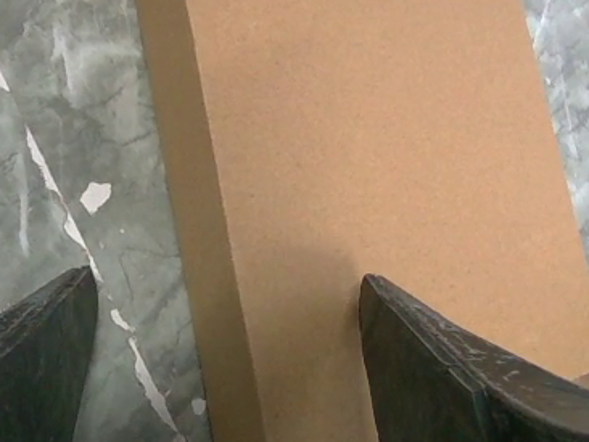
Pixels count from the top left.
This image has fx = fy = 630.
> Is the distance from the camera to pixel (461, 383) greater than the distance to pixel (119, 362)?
No
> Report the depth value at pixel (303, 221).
Approx. 153 millimetres
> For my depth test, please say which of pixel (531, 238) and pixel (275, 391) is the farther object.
Pixel (531, 238)
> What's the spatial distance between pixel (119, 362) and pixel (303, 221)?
Approx. 57 millimetres
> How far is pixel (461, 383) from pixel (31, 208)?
Approx. 106 millimetres
